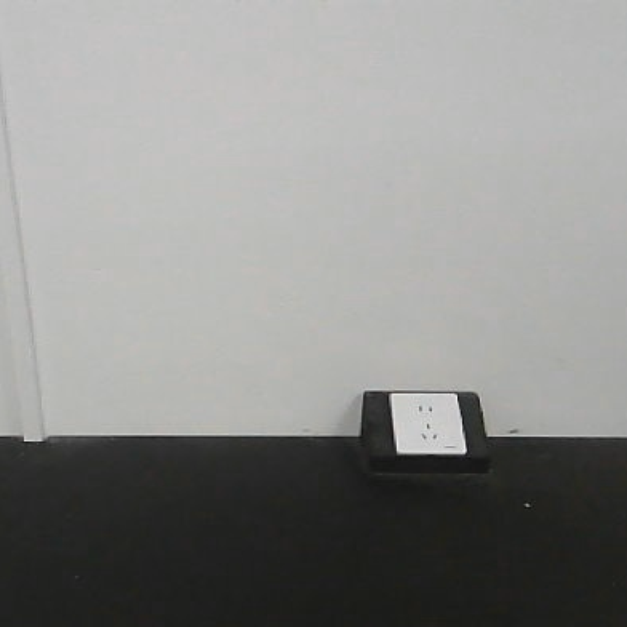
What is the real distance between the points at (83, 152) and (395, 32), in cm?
36.9
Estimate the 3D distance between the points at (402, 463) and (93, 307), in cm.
42.5
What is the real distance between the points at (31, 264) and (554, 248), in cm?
63.2
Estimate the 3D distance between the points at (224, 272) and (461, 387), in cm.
33.9
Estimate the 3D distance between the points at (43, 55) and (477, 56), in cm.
47.4
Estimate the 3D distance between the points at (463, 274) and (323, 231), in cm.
17.9
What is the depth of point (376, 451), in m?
0.97
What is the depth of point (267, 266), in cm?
95.6
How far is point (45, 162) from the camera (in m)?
0.90
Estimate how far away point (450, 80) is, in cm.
87.1
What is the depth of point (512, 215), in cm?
93.3
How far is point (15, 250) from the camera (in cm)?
93.7
